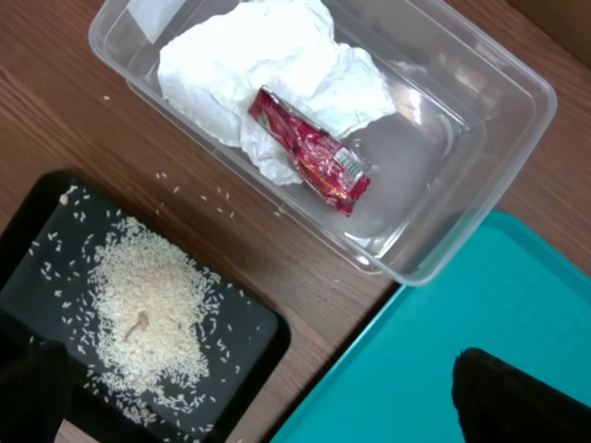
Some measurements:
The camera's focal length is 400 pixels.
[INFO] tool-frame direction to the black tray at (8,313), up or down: Down
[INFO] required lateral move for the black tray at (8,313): Left
